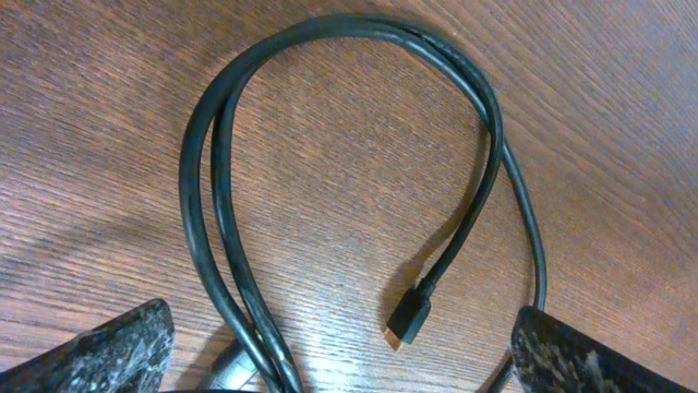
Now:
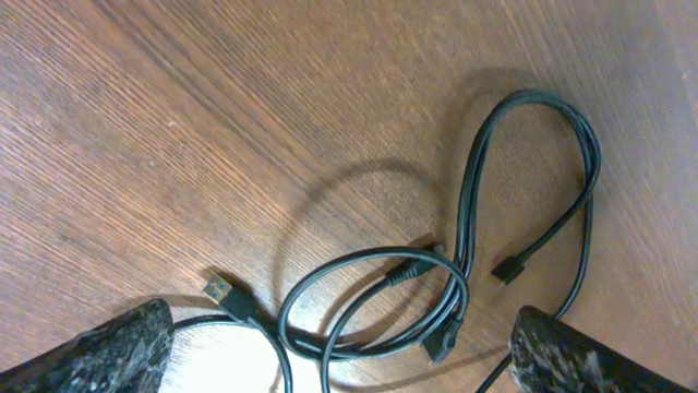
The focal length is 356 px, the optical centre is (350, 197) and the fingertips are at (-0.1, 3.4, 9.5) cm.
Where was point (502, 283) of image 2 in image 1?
[401, 343]
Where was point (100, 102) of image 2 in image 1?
out of view
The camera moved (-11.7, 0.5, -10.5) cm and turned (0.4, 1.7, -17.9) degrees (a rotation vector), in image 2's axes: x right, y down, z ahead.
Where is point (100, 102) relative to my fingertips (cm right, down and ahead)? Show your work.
Same point in image 1: out of view, so can't triangulate
Depth ≈ 16.6 cm
Right of the camera ≈ -11.8 cm
Down from the camera ≈ -4.5 cm
From the fingertips = (right, down, depth) − fingertips = (-11.8, -4.5, 16.6) − (-0.1, 3.4, 9.5) = (-11.7, -7.9, 7.1) cm
Is that point where the fingertips would close? no
